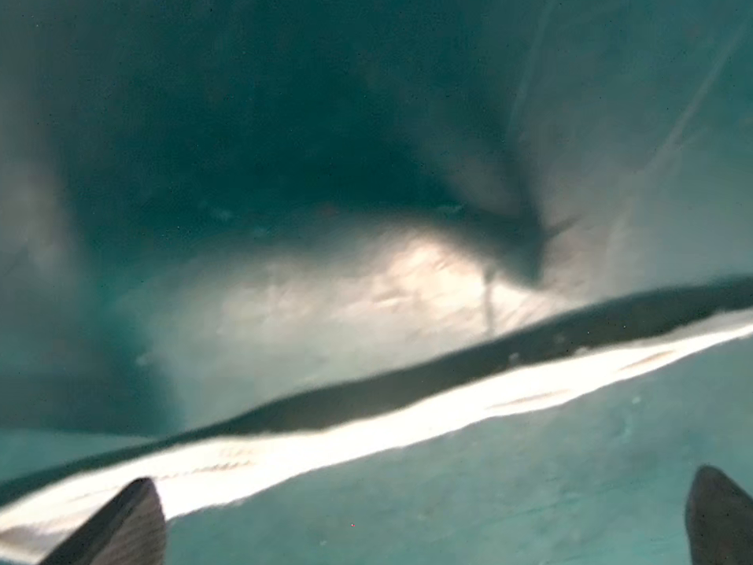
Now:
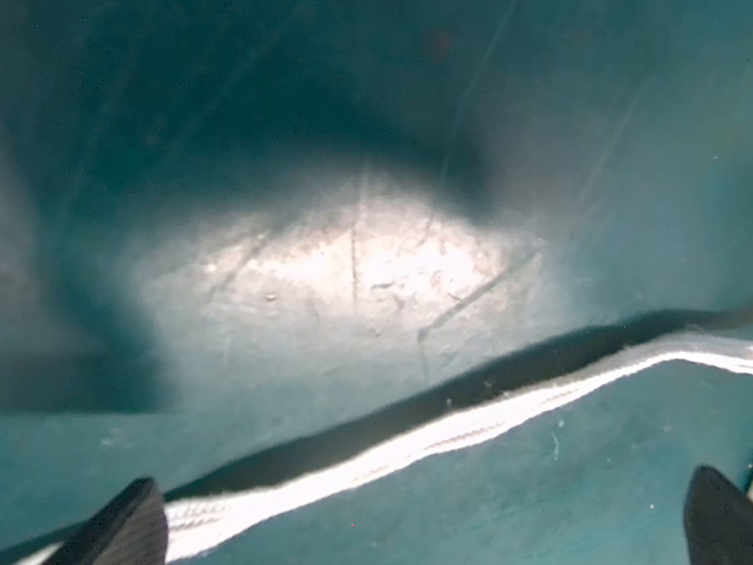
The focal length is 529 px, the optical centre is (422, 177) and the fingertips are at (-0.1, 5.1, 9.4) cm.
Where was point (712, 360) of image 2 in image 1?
out of view
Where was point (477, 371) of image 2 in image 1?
[548, 324]
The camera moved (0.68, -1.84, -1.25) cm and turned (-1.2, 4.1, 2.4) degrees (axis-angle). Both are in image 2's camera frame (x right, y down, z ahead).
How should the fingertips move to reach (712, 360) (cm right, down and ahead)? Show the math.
Match in image 1: out of view, so can't triangulate
Depth ≈ 14.7 cm
Right of the camera ≈ 8.1 cm
Down from the camera ≈ 4.7 cm
From the fingertips = (right, down, depth) - fingertips = (8.1, 4.7, 14.7) - (-0.1, 5.1, 9.4) = (8.2, -0.4, 5.3) cm
Between the fingers? no
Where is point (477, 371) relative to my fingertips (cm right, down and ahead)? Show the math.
Match in image 1: (548, 324)
Lens distortion: small
Corrected for the turn = (548, 324) rotated by (1.2, -4.1, -2.4) degrees = (514, 306)
Parallax in y = 306 - 371 = -65 px
Pixels from centre = 306 - 177 = 129 px
Depth = (focal length · move down - pixels from centre · move ahead) / parallax = (529 · (-1.84) - 129 · (-1.25)) / (-65) = (-973.36 - (-161.25)) / (-65) = -812.11 / (-65) = 12.5 cm
Right of the camera ≈ 1.3 cm
Down from the camera ≈ 4.3 cm
From the fingertips = (right, down, depth) - fingertips = (1.3, 4.3, 12.5) - (-0.1, 5.1, 9.4) = (1.4, -0.8, 3.1) cm
Between the fingers? no
